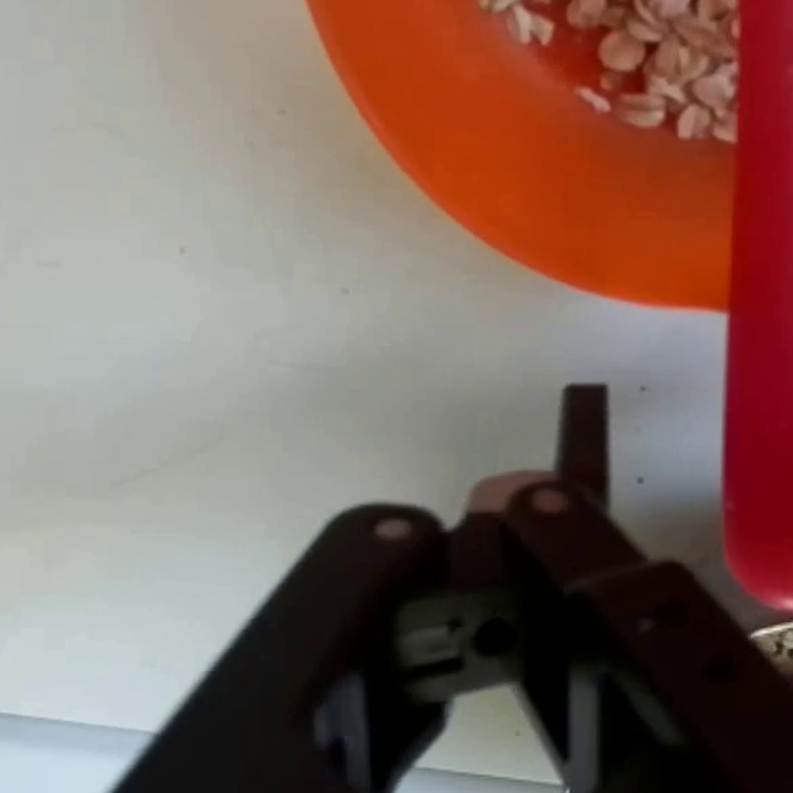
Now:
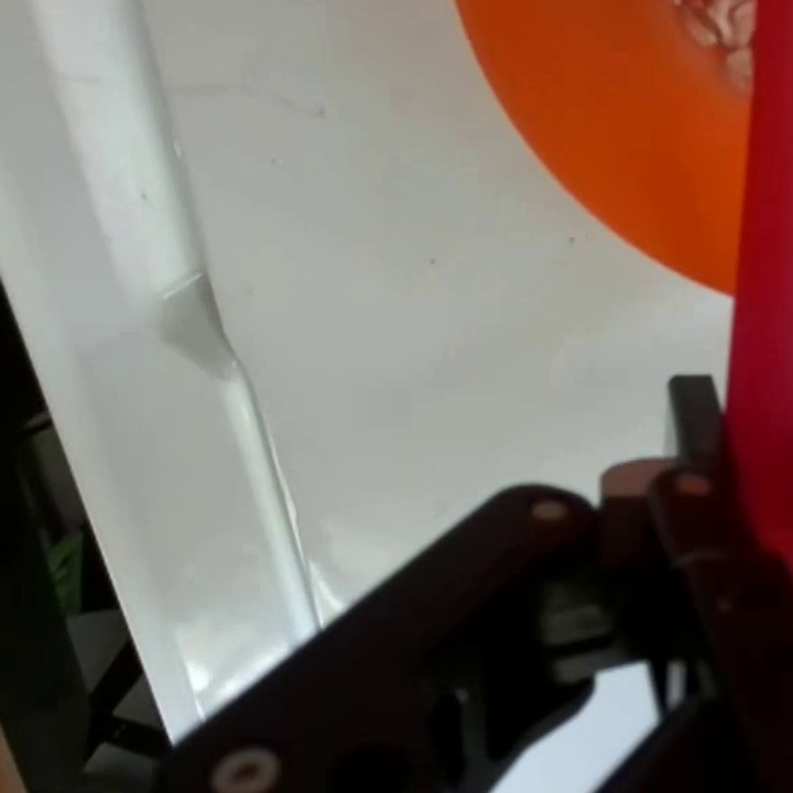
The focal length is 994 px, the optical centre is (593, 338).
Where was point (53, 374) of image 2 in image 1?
out of view
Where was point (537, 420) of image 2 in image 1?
[98, 171]
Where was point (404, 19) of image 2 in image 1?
out of view
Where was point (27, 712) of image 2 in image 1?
out of view
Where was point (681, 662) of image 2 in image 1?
on the gripper
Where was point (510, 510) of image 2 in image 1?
on the gripper
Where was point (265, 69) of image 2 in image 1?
out of view
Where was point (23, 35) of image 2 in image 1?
out of view
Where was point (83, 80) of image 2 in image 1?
out of view
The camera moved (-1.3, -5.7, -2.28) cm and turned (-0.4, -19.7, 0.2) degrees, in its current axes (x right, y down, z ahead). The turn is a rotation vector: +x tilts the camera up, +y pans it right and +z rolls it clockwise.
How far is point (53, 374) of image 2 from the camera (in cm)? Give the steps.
Same point in image 1: out of view, so can't triangulate
Estimated depth ≈ 31.9 cm
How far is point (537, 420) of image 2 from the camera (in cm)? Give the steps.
Same point in image 1: (98, 171)
Lens distortion: small
Corrected for the turn = (98, 171) rotated by (0.4, 19.7, -0.2) degrees = (474, 182)
Parallax in y = 182 - 420 = -238 px
Pixels from centre = 182 - 338 = -156 px
Depth = (focal length × move down - pixels from centre × move ahead) / parallax = (994 × (-5.7) - (-156) × (-2.28)) / (-238) = (-5665.8 - 355.68) / (-238) = -6021.48 / (-238) = 25.3 cm
